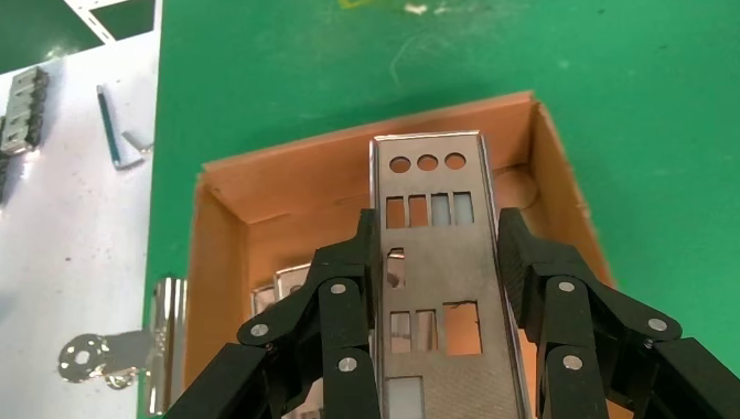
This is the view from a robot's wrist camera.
need distance the surface at (471, 0) to the surface at (656, 298)
Use centimetres. Number only. -> 23.2
Please tell me the depth of the surface at (162, 108) as seen from the camera. Use centimetres. Number only. -> 35.6
Find the box floor. Give the pixel, then the depth in centimetres. -> (289, 240), 28.0 cm
